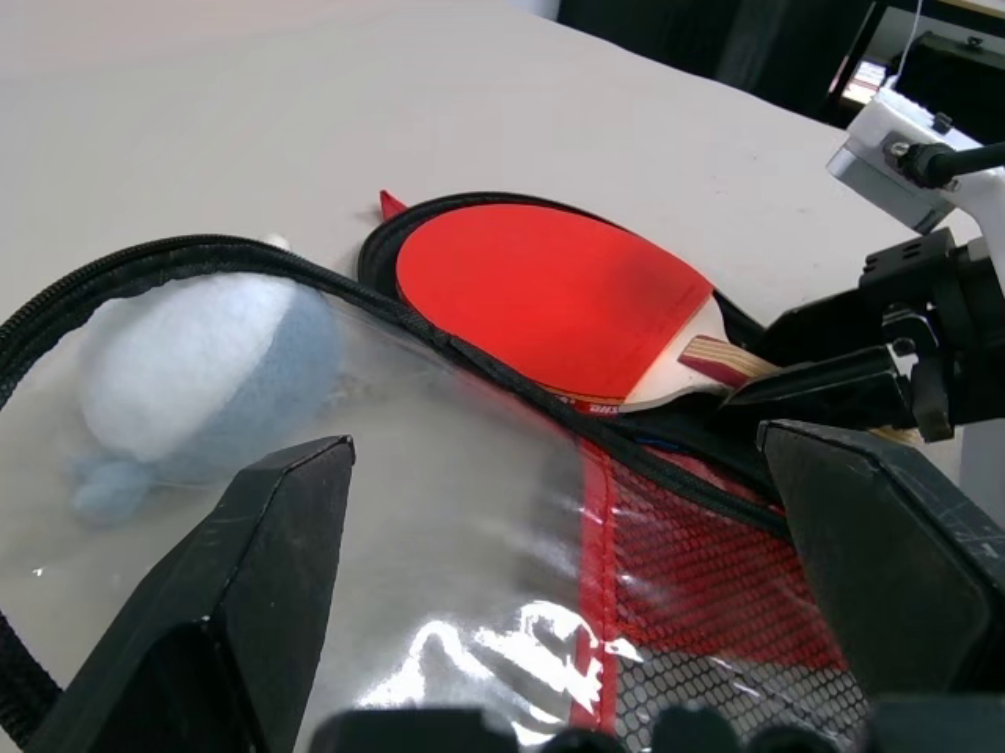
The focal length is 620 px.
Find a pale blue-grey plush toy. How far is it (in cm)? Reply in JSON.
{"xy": [204, 369], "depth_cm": 16.8}
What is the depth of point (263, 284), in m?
0.18
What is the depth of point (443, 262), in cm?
29.5
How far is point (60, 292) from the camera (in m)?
0.13
